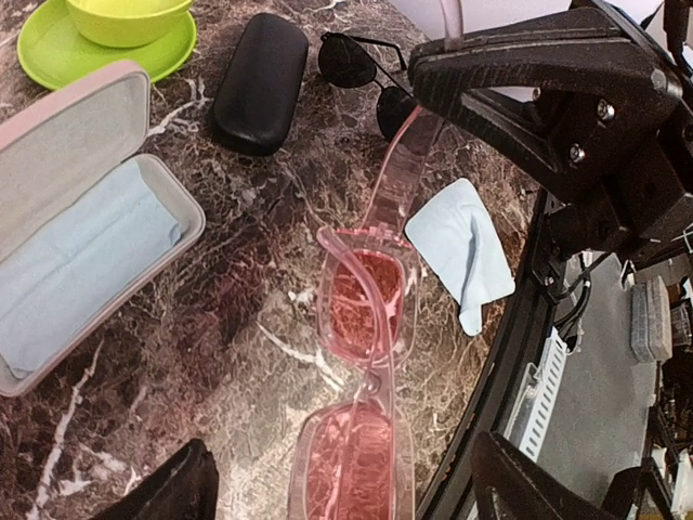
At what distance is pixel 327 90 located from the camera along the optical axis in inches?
12.98

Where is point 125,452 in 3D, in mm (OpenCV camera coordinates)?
(-117, 105, 163)

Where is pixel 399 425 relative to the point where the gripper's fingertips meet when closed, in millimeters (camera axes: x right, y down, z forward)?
(43, 65, 159)

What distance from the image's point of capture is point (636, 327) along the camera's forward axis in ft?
1.72

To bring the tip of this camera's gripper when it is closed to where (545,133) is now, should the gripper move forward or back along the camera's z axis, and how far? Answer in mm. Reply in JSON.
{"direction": "forward", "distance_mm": 30}

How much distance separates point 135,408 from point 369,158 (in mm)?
269

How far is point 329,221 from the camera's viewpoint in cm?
28.1

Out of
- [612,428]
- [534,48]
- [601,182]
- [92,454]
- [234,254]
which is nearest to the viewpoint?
[534,48]

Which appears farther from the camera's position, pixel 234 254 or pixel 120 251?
pixel 234 254

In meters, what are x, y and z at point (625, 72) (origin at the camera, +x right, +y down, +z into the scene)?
(0.084, -0.055, 0.076)

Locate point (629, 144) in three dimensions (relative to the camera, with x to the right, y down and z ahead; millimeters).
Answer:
(97, -39, 93)

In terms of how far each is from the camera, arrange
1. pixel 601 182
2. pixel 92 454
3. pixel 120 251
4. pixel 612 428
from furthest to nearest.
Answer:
pixel 612 428 > pixel 120 251 > pixel 92 454 > pixel 601 182

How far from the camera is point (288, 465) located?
0.21 meters

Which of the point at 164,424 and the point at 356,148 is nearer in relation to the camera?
the point at 164,424

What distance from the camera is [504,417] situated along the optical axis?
30.5 centimetres

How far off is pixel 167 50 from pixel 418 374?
0.33 metres

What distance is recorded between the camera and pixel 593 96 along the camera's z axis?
0.305 ft

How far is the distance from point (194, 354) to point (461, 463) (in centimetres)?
22.8

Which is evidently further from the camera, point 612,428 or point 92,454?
point 612,428

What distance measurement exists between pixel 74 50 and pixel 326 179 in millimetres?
237

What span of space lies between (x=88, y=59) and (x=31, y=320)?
19.9 centimetres

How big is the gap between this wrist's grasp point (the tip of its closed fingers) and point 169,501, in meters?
0.05

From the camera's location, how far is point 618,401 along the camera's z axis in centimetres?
43.7

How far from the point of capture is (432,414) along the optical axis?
26.9 cm

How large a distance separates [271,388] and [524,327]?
27.9 centimetres

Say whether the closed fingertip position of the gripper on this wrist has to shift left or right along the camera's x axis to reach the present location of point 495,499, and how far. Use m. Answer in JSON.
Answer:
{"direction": "right", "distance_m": 0.037}

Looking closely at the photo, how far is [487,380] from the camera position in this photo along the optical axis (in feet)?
1.02
